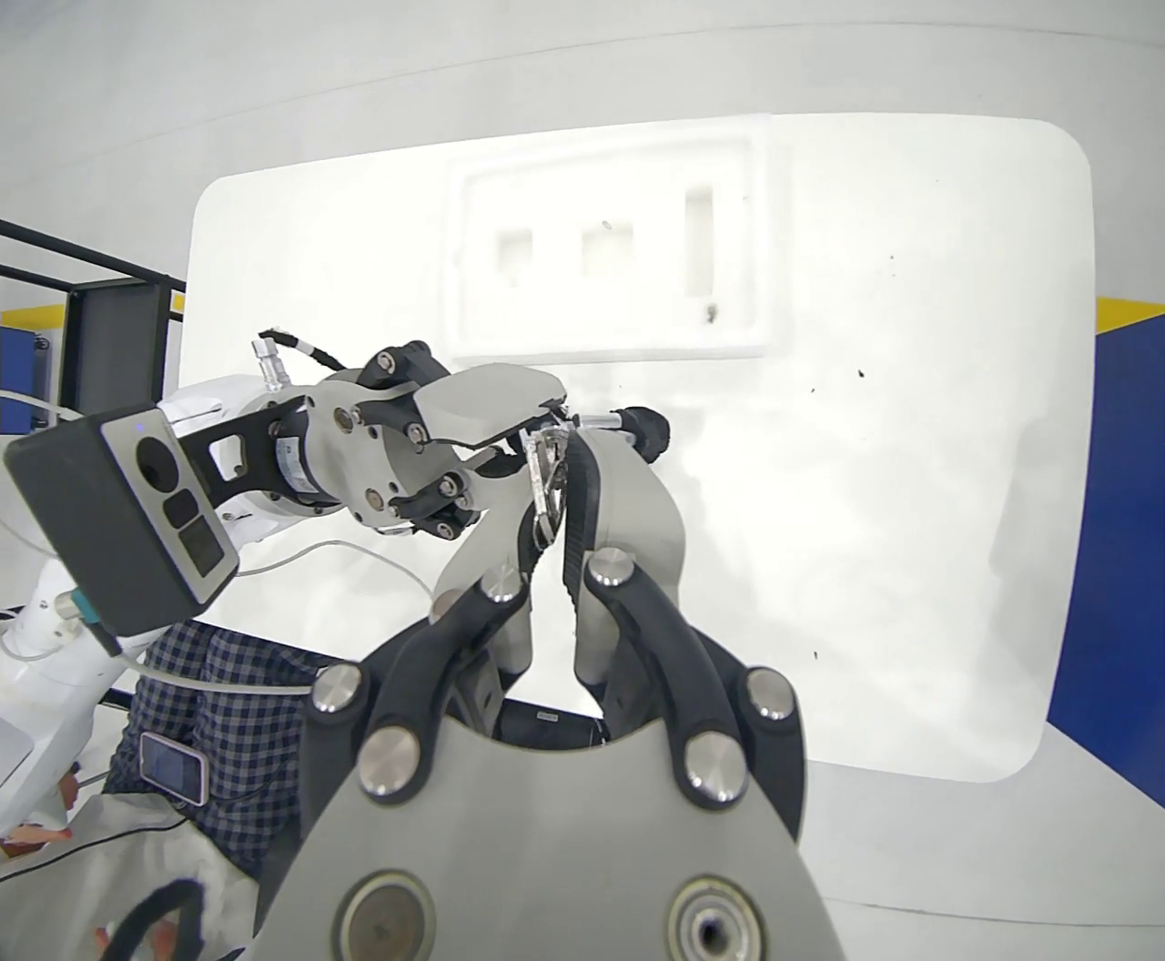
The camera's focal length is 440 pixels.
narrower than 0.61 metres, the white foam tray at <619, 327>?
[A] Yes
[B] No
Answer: [A] Yes
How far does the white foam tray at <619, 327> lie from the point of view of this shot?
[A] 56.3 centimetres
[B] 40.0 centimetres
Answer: [B] 40.0 centimetres
